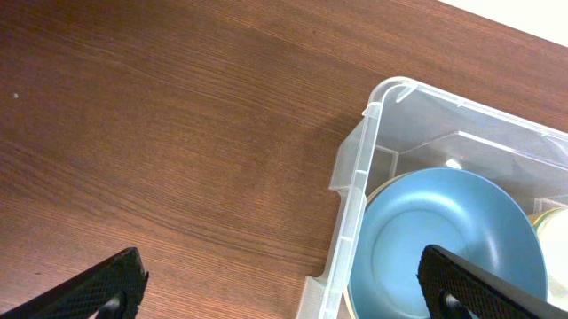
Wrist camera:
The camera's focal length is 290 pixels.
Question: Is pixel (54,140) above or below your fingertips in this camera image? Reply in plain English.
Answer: Pixel (54,140) appears above the fingertips in the camera image.

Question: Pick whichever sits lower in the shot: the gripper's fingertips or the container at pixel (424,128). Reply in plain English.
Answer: The gripper's fingertips are lower in the shot.

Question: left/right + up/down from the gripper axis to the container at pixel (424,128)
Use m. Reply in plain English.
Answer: The in-plane displacement from the gripper axis to the container at pixel (424,128) amounts to 0.141 metres right and 0.027 metres down.

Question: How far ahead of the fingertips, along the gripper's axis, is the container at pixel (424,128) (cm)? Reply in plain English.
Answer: Projected onto the approach axis, the distance from the fingertips to the container at pixel (424,128) comes to 20.4 centimetres.

